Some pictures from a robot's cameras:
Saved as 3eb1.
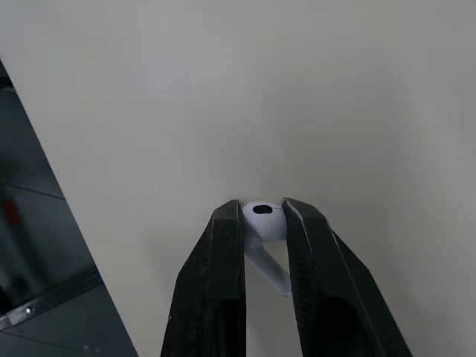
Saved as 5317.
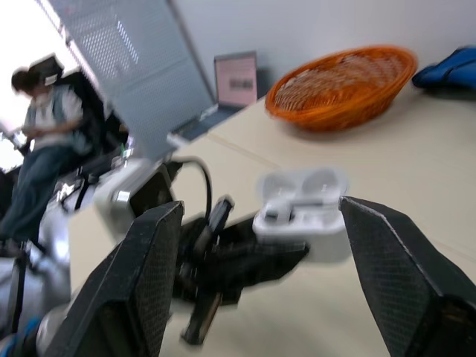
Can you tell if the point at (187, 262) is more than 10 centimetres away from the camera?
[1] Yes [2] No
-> 1
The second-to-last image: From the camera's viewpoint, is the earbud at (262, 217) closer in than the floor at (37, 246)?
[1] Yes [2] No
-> 1
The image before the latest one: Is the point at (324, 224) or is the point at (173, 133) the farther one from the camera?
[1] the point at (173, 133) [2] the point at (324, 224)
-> 1
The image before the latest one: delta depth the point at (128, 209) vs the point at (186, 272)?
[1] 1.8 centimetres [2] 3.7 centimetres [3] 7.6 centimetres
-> 2
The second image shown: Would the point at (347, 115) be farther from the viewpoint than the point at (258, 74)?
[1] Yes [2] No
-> 2
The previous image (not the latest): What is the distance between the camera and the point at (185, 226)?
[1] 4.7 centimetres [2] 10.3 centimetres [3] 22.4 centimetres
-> 2
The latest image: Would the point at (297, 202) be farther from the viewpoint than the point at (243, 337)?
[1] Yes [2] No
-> 2
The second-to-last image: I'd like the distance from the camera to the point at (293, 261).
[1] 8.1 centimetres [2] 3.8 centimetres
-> 1
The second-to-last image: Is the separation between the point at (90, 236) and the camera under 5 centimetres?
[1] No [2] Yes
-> 1
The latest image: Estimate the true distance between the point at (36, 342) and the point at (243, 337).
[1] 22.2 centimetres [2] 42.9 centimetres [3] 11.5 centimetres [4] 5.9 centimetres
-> 1
